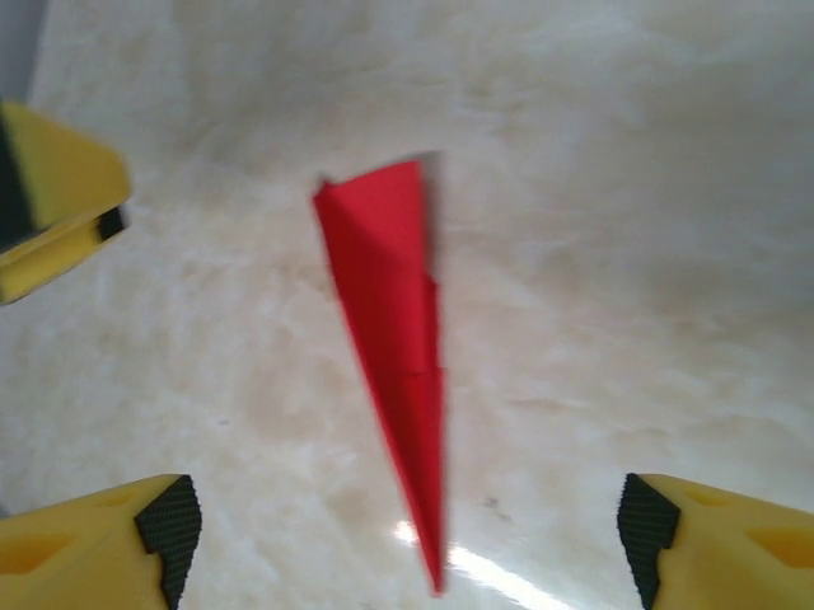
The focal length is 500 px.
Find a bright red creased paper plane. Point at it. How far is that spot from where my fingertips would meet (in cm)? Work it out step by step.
Where the fingertips would meet: at (410, 499), depth ≈ 9.3 cm
Bright red creased paper plane: at (372, 215), depth ≈ 24.8 cm
Ahead = object depth - fingertip depth = 24.8 - 9.3 = 15.5 cm
Right of the fingertips ≈ -1.8 cm
Down from the fingertips ≈ -8.2 cm
Distance = sqrt(ahead^2 + right^2 + down^2) = sqrt(15.5^2 + (-1.8)^2 + (-8.2)^2) = 17.6 cm
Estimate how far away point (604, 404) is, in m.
0.188
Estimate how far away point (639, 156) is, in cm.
19.0
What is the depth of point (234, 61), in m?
0.341
